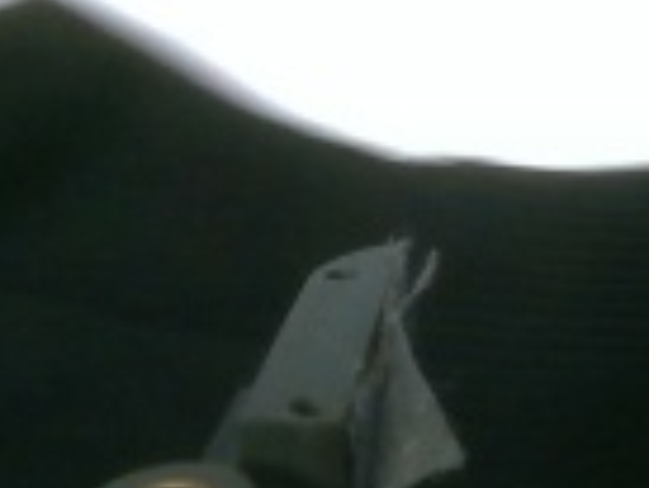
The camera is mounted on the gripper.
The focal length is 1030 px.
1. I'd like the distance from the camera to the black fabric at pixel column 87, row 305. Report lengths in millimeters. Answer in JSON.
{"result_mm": 211}
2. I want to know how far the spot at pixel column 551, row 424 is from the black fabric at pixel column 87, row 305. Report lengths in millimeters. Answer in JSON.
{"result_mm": 93}
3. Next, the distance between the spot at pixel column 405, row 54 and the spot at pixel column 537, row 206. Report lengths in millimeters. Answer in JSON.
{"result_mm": 51}
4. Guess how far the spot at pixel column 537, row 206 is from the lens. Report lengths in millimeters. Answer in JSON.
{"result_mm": 202}
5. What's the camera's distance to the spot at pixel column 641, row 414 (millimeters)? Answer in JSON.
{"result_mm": 173}
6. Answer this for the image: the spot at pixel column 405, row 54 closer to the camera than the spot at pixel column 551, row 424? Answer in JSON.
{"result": false}
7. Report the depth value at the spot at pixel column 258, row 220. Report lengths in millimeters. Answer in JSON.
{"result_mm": 213}
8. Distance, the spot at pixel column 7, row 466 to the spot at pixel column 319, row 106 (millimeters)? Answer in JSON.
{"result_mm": 95}
